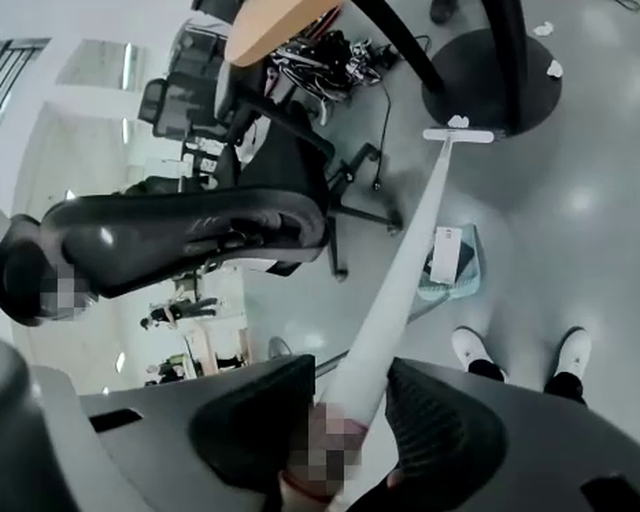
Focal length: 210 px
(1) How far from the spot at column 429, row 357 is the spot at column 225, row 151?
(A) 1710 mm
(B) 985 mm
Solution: A
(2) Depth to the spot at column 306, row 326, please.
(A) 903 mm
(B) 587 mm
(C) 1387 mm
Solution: C
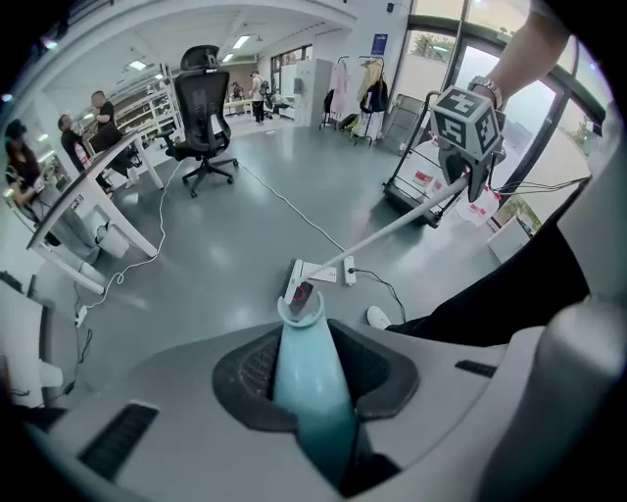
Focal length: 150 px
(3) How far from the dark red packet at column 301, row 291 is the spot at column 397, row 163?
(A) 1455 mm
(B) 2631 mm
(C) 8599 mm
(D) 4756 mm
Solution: B
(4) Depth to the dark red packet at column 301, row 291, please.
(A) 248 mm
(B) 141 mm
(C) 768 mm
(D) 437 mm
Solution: C
